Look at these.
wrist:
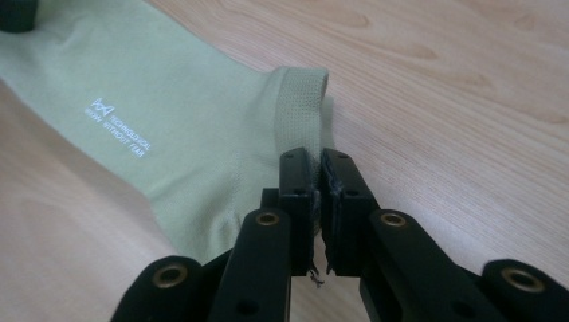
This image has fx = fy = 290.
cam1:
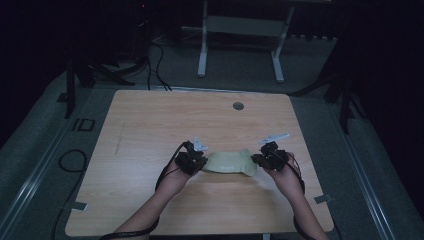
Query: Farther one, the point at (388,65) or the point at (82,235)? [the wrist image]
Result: point at (388,65)
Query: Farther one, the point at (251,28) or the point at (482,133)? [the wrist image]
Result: point at (251,28)
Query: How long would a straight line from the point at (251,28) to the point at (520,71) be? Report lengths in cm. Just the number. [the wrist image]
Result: 17.9
